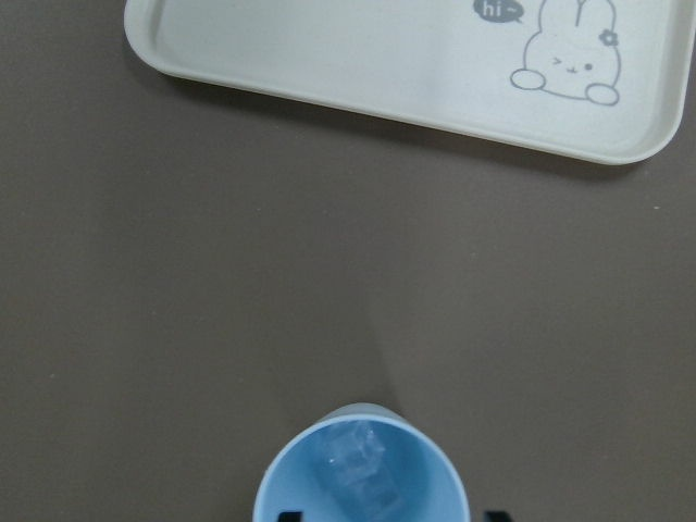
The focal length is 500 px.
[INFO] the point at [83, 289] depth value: 0.28 meters
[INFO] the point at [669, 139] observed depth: 0.26 meters
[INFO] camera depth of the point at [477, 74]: 0.28 meters
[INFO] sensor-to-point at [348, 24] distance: 0.29 meters
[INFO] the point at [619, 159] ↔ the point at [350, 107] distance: 0.15 meters
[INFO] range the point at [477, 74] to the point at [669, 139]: 0.11 meters
